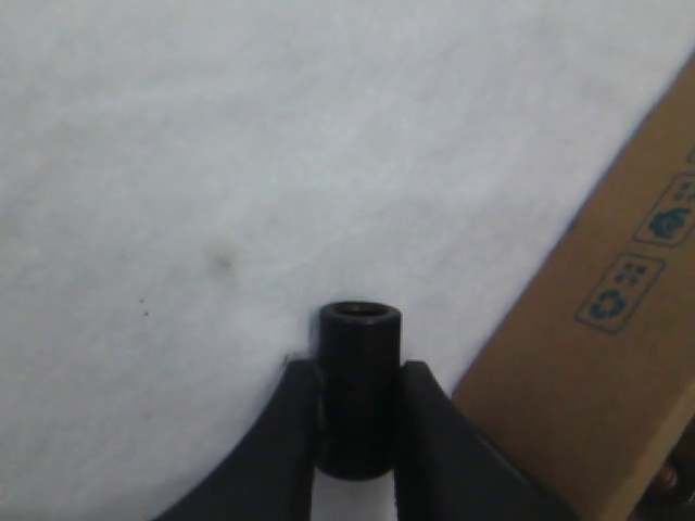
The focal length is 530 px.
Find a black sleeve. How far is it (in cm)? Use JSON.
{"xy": [359, 386], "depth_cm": 10.5}
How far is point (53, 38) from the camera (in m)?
0.095
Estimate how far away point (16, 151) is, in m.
0.096
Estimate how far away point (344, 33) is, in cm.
11.0
